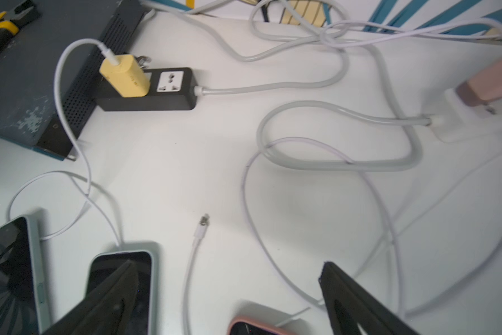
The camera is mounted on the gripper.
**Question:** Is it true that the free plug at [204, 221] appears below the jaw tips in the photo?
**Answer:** no

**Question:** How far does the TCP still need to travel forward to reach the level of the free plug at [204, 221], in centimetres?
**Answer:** 10.8cm

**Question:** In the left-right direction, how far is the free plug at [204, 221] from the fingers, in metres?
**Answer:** 0.029m left

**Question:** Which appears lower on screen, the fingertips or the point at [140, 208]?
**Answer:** the fingertips

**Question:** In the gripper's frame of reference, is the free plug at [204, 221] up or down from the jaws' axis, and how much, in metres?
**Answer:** 0.067m down

